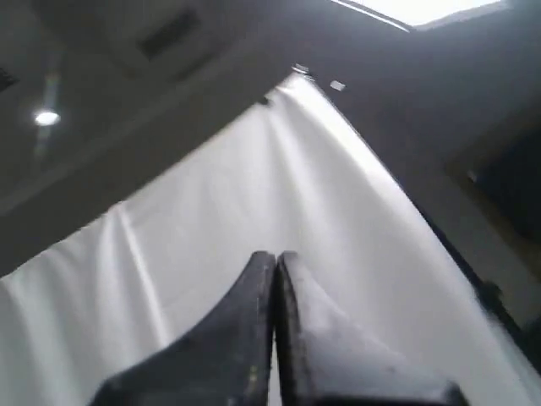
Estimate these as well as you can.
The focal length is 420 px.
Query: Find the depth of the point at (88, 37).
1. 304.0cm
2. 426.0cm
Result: 1
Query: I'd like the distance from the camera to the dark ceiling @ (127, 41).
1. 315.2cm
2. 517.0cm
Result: 1
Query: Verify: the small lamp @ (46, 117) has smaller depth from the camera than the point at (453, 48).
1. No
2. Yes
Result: 1
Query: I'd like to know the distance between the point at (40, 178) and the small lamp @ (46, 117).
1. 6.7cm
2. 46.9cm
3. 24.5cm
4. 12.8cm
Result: 2
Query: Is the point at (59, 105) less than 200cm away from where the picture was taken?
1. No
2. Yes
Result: 1
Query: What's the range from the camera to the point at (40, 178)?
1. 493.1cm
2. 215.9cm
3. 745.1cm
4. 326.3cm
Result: 4
